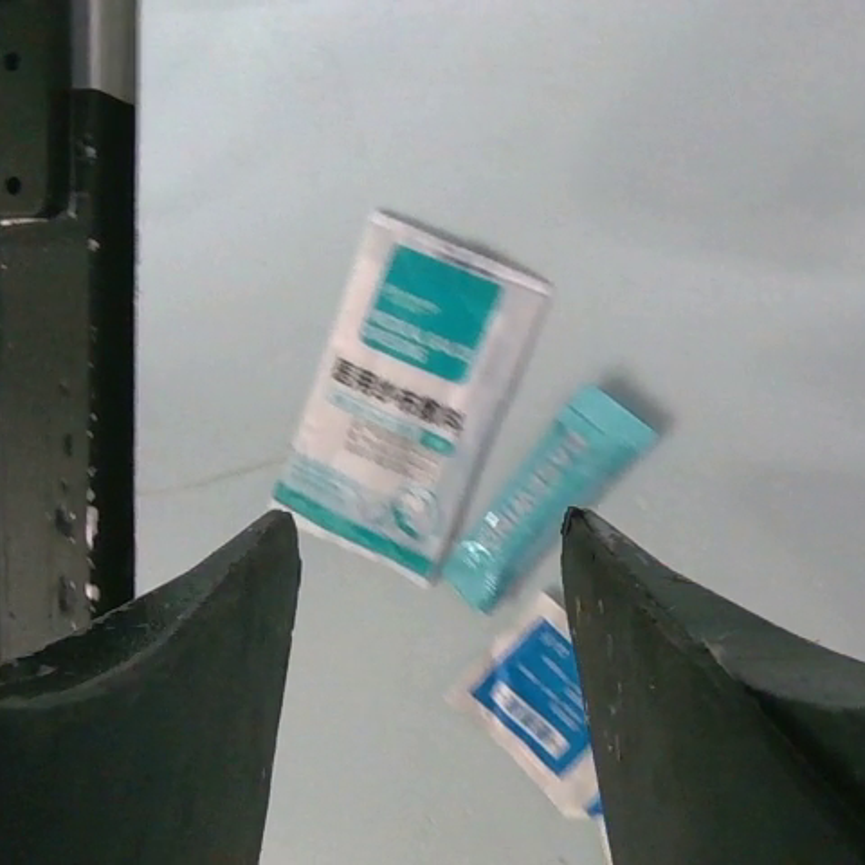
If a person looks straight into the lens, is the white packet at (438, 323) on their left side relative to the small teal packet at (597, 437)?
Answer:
no
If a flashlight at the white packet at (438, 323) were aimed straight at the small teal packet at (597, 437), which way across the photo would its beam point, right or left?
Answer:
right
